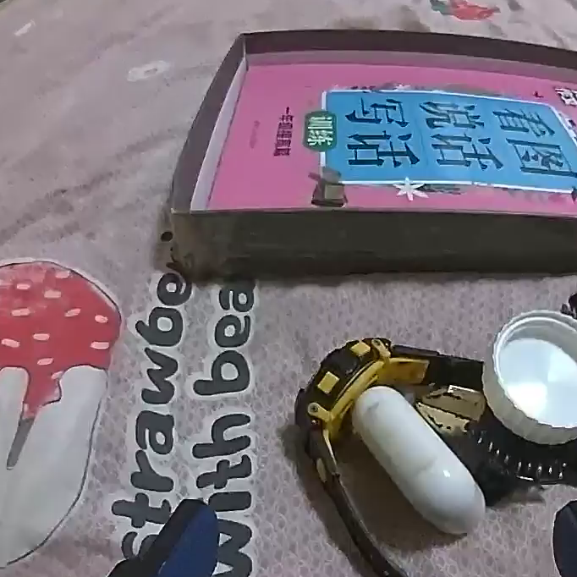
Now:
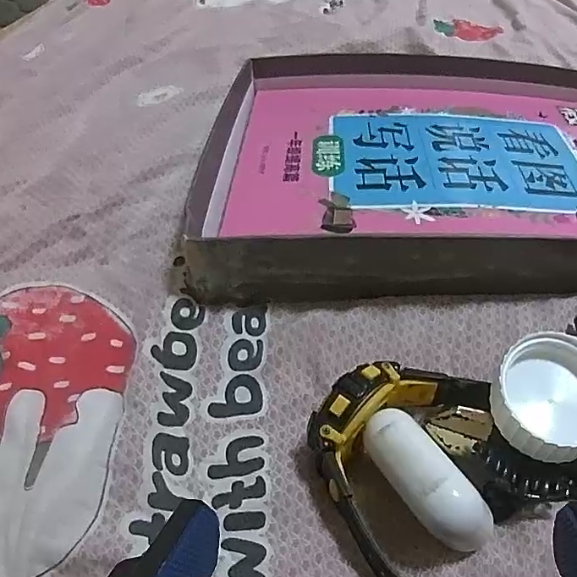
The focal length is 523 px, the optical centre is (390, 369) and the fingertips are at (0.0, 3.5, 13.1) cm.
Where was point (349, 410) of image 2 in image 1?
[338, 387]
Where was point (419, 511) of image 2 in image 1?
[409, 492]
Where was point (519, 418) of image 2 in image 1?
[512, 398]
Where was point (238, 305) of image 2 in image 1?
[225, 280]
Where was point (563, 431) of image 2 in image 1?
[556, 412]
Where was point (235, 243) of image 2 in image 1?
[224, 216]
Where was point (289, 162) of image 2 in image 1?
[281, 137]
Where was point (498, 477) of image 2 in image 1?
[490, 458]
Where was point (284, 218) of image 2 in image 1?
[274, 192]
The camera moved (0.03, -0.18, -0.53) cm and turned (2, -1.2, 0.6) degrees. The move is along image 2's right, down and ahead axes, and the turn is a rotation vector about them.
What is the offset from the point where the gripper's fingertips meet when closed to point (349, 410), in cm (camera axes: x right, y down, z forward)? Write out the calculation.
In image 1: (338, 387)
Lens distortion: small
Corrected for the turn = (338, 387) rotated by (-2, 1.2, -0.6) degrees = (349, 406)
Parallax in y = 406 - 410 = -4 px, too small to triangulate
Estimated depth ~ 18.7 cm
Right of the camera = (x - centre x) * depth / focal length = (349 - 390) * 18.7 / 523 = -1.5 cm
Down from the camera = (y - centre y) * depth / focal length = (410 - 369) * 18.7 / 523 = 1.5 cm
Offset = (right, down, depth) - fingertips = (-1.5, 1.5, 18.7) - (0.0, 3.5, 13.1) = (-1.5, -2.0, 5.6) cm
If I closed now, would that point be between the fingertips? no
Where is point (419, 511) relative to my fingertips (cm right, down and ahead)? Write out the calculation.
In image 1: (409, 492)
Lens distortion: small
Corrected for the turn = (409, 492) rotated by (-2, 1.2, -0.6) degrees = (422, 511)
Parallax in x = 422 - 419 = 3 px, too small to triangulate
Estimated depth ~ 16.7 cm
Right of the camera ~ 0.9 cm
Down from the camera ~ 4.7 cm
Offset = (right, down, depth) - fingertips = (0.9, 4.7, 16.7) - (0.0, 3.5, 13.1) = (0.9, 1.2, 3.6) cm
If I closed now, would that point be between the fingertips? no
